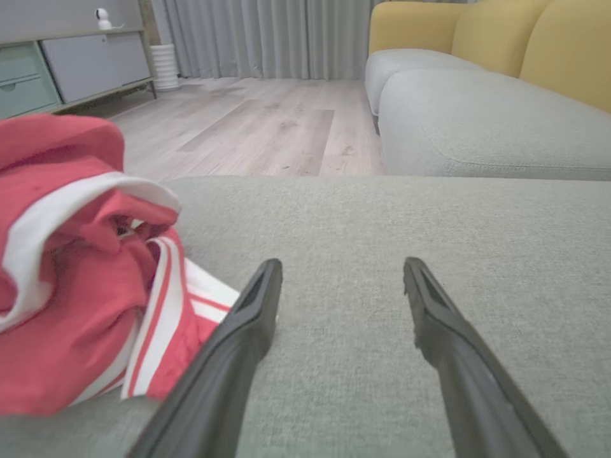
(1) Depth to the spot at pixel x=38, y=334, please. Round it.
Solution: Roughly 15 centimetres.
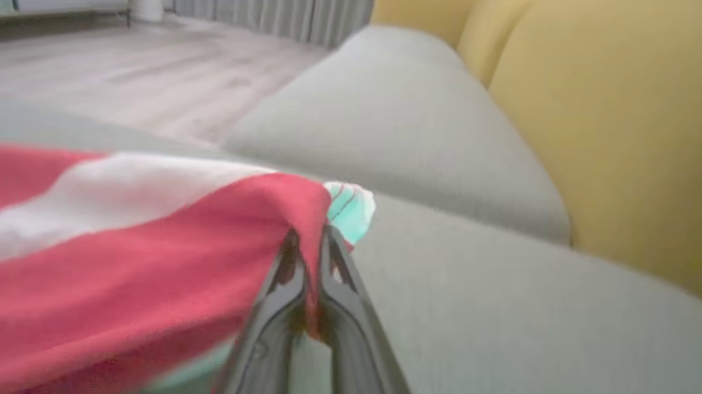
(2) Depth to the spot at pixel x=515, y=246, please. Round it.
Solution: Roughly 36 centimetres.
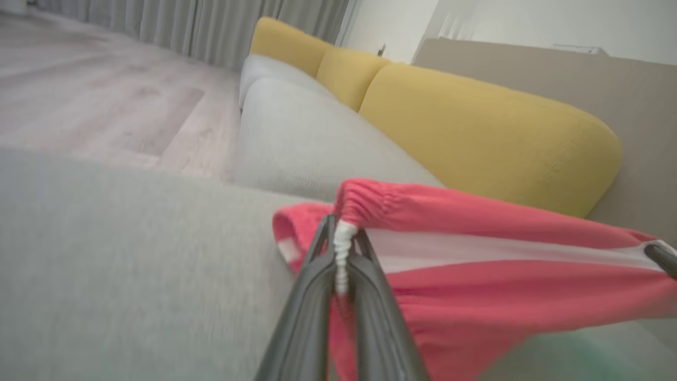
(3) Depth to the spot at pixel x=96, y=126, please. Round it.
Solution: Roughly 95 centimetres.
